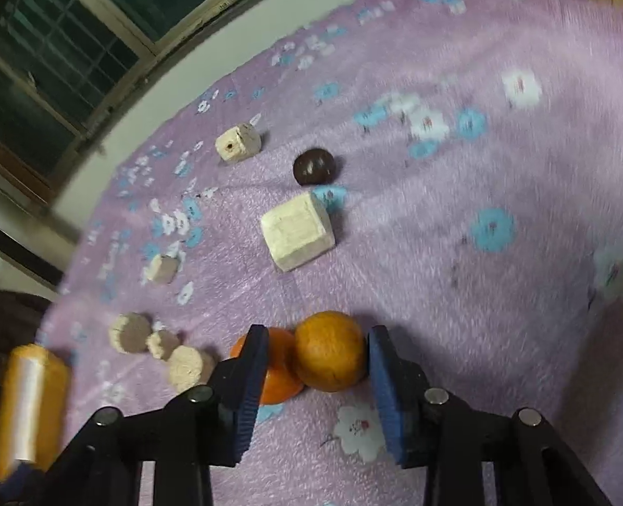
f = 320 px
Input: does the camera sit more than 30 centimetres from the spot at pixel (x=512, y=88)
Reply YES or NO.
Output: NO
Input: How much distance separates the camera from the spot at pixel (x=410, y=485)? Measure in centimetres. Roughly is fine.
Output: About 9 centimetres.
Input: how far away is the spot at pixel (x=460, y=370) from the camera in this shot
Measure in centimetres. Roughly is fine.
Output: Roughly 10 centimetres.
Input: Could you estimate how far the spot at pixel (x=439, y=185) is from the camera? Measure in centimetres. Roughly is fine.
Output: 15 centimetres, roughly.
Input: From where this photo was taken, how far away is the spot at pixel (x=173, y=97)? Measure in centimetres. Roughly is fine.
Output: Its depth is about 115 centimetres.
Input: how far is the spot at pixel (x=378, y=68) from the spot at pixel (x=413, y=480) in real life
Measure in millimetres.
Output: Roughly 271 millimetres in a straight line.
